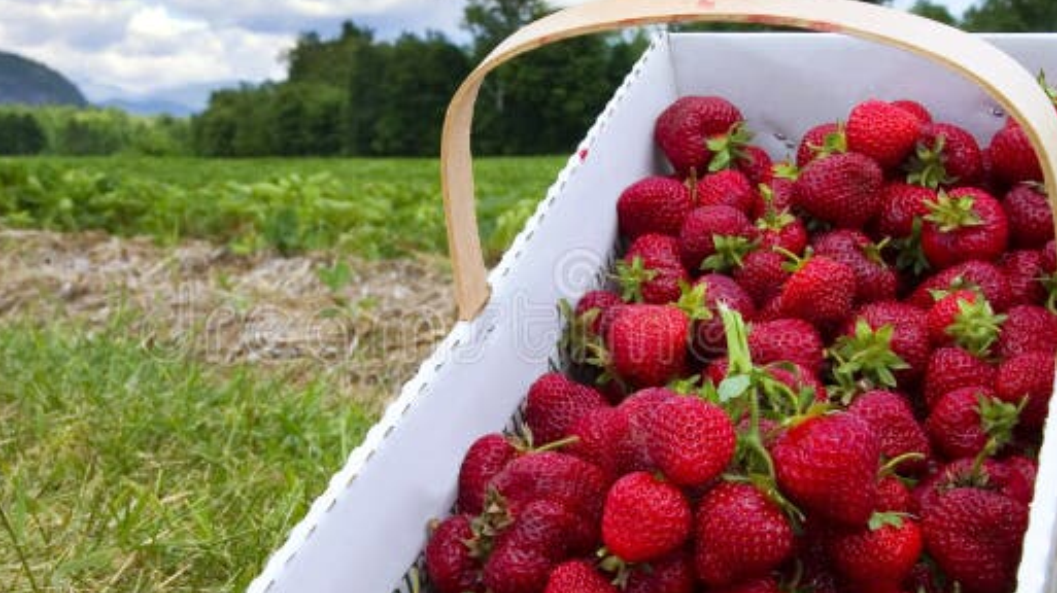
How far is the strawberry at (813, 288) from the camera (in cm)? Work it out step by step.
Edges: (784, 280), (854, 306)
Real size: about 3.1 cm
Apparent size = sqrt((854 - 784)^2 + (306 - 280)^2) = 75 px
Focal length: about 1410 px
Depth = focal length * real size / apparent size = 1410 * 3.1 / 75 = 58.3 cm
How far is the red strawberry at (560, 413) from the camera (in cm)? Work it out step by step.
Edges: (534, 442), (598, 390)
Real size: about 3.5 cm
Apparent size = sqrt((598 - 534)^2 + (442 - 390)^2) = 82 px
Depth = focal length * real size / apparent size = 1410 * 3.5 / 82 = 60.2 cm
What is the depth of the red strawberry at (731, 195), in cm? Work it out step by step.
Edges: (694, 186), (759, 204)
Real size: about 3.3 cm
Apparent size = sqrt((759 - 694)^2 + (204 - 186)^2) = 67 px
Depth = focal length * real size / apparent size = 1410 * 3.3 / 67 = 69.4 cm
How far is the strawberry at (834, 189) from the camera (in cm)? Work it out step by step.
Edges: (793, 190), (884, 189)
Real size: about 4.2 cm
Apparent size = sqrt((884 - 793)^2 + (190 - 189)^2) = 91 px
Depth = focal length * real size / apparent size = 1410 * 4.2 / 91 = 65.1 cm
